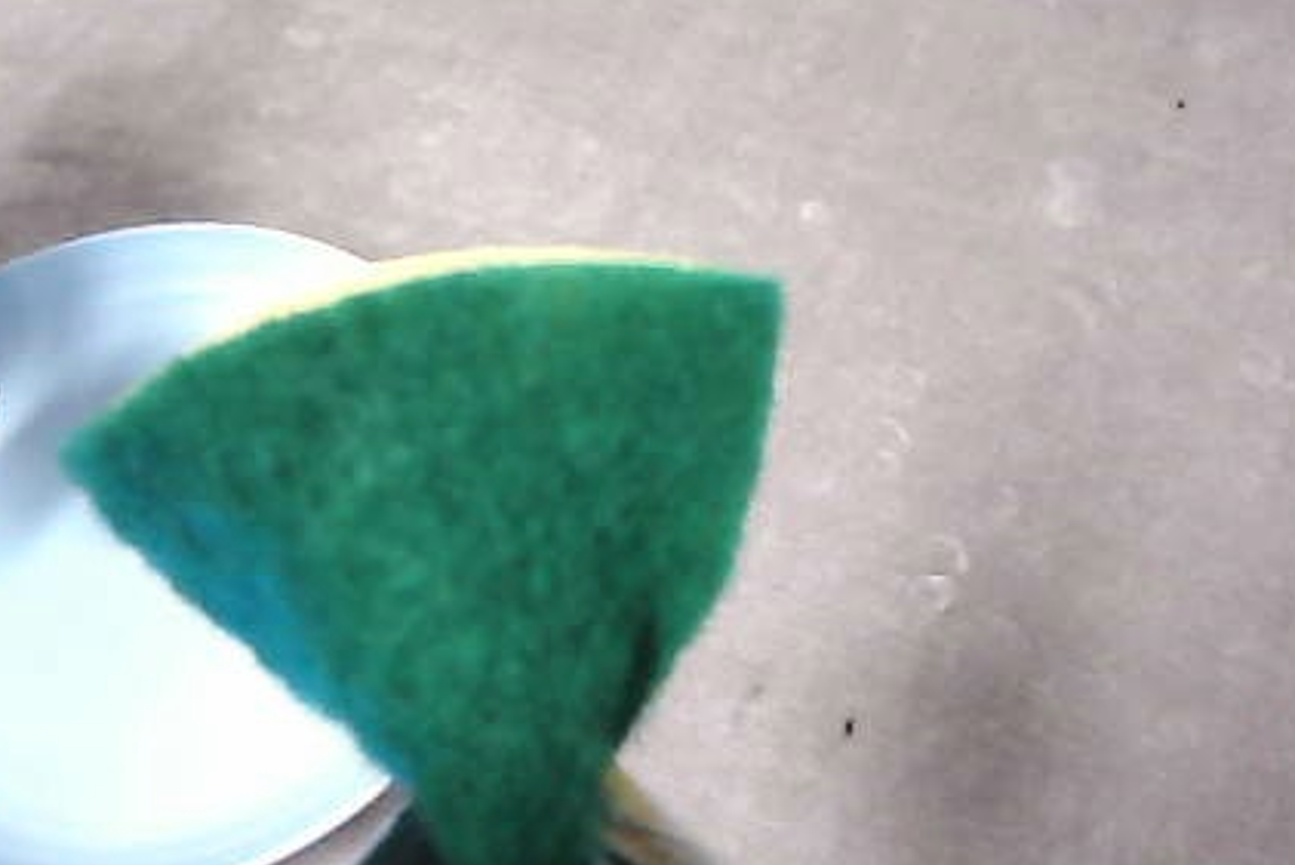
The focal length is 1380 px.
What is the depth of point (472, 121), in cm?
44.9
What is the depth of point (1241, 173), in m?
0.418
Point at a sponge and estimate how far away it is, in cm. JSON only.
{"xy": [450, 487], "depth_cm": 9.7}
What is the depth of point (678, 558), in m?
0.104
